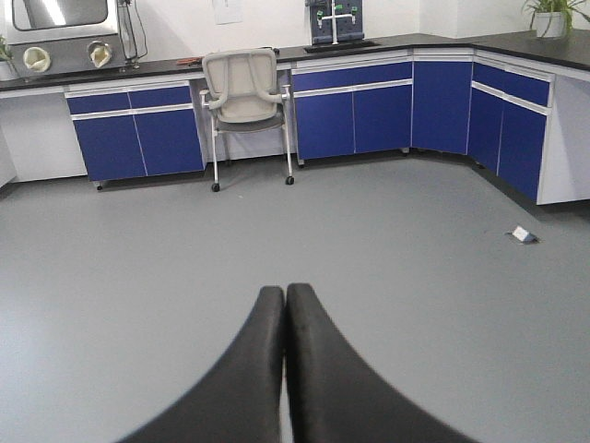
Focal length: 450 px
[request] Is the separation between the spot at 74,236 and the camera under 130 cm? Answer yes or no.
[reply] no
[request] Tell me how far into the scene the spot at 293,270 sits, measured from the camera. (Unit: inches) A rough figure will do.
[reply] 76 in
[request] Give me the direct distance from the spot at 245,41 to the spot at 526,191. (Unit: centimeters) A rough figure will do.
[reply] 222 cm
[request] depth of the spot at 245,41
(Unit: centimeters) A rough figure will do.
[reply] 343 cm
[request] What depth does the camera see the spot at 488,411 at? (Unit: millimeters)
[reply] 1211 mm
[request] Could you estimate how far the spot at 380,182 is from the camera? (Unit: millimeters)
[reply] 2756 mm
